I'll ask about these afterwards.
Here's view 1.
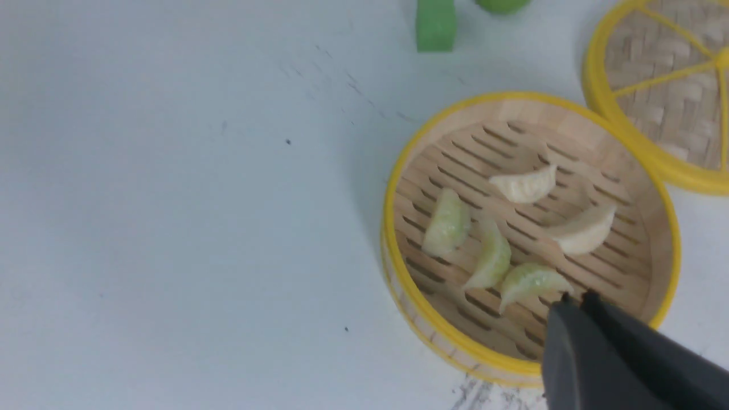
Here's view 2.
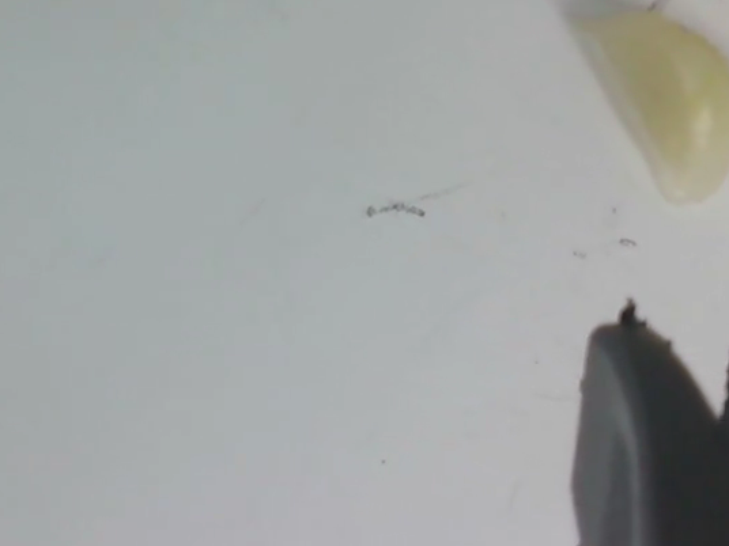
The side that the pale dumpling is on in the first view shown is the right.
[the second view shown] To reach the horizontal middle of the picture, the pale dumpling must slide left.
